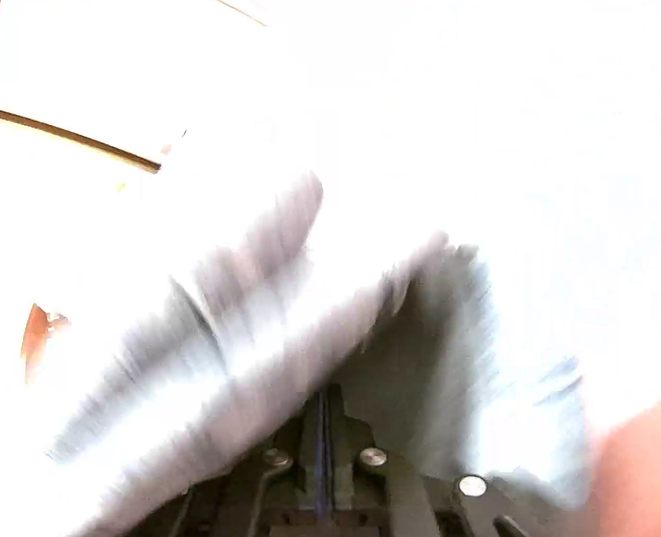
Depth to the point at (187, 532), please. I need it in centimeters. The point at (187, 532) has a depth from the camera of 4.9 centimeters.
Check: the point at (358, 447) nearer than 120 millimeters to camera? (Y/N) Y
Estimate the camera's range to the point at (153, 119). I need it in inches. From the lens, the point at (153, 119) is about 72.1 inches away.
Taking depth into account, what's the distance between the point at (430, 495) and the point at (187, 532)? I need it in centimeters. The estimated distance from the point at (187, 532) to the point at (430, 495) is 6.0 centimeters.
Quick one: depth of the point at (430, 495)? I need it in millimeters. The point at (430, 495) lies at roughly 63 millimeters from the camera.
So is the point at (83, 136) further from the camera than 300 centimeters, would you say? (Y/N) N
